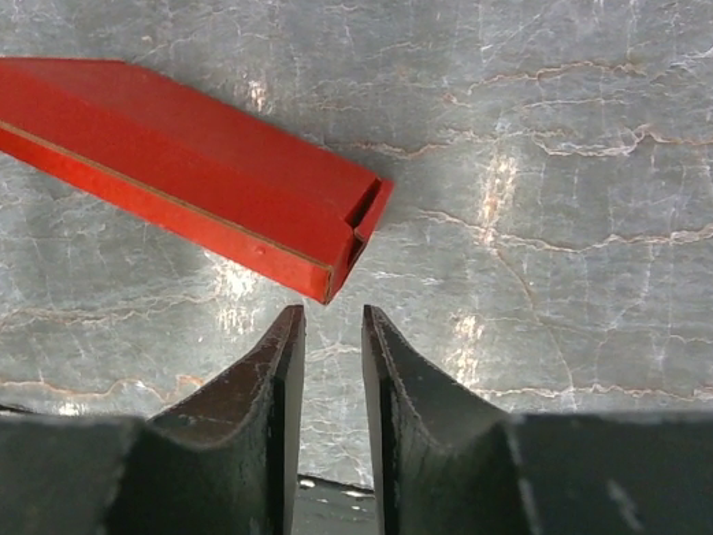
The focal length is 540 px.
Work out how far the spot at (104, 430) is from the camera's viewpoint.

around 3.4 centimetres

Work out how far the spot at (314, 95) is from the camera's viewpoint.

around 22.1 centimetres

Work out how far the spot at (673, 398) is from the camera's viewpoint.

around 23.7 centimetres

